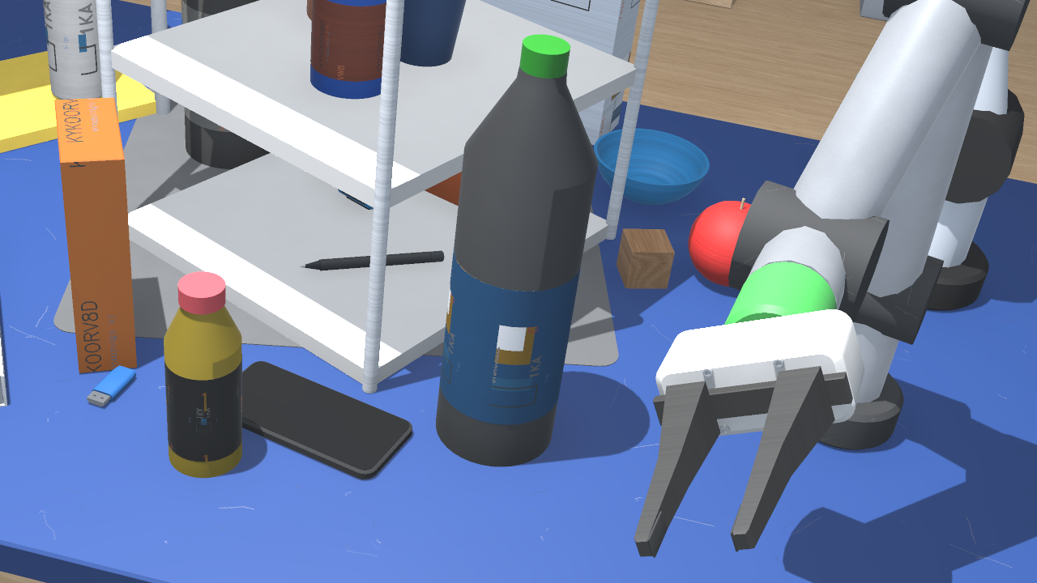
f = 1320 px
Along its longest axis, how long is the box at (96, 232)?
Answer: Maybe 201 mm.
Depth to the cube at (645, 258), please.
Answer: 1153 mm.
Does the cube at (645, 258) have a width larger than 120 mm? Answer yes or no.
Answer: no
Tell me the width of the bottle at (203, 380) in the real world.
Answer: I'd put it at 49 mm.
Determine the physical width of the box at (96, 232).
Answer: roughly 41 mm
